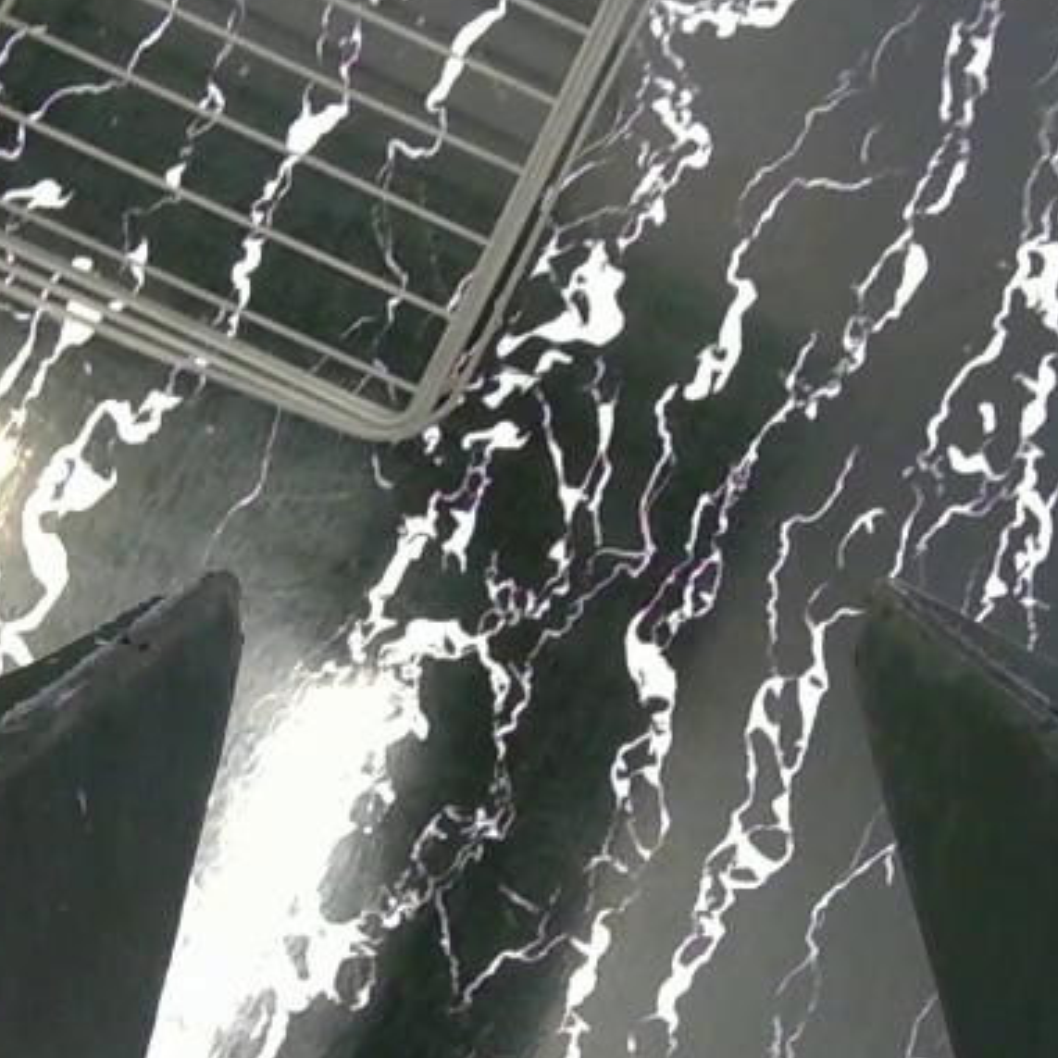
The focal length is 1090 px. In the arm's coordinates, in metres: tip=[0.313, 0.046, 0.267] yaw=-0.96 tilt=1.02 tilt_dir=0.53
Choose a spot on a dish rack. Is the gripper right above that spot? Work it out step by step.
Dish rack: pixel (220, 68)
Spot straight below the gripper: (453, 611)
Gap right in the picture ≈ -0.090 m
Gap up in the picture ≈ 0.203 m
Picture right, in the arm's axes = (cos(yaw), sin(yaw)) = (cos(-0.96), sin(-0.96)) = (0.574, -0.819)
Picture up, in the arm's axes = (-sin(yaw), cos(yaw)) = (0.819, 0.574)
Move = gap right × picture right + gap up × picture up = -0.090 × (0.574, -0.819) + 0.203 × (0.819, 0.574) = (0.115, 0.190) m
Target = tip + move = (0.313, 0.046) + (0.115, 0.190) = (0.428, 0.236) m
Length of the move = √(0.115² + 0.190²) = 0.222 m
Lined up (within 0.02 m)? 0.222 ≥ 0.02, so no
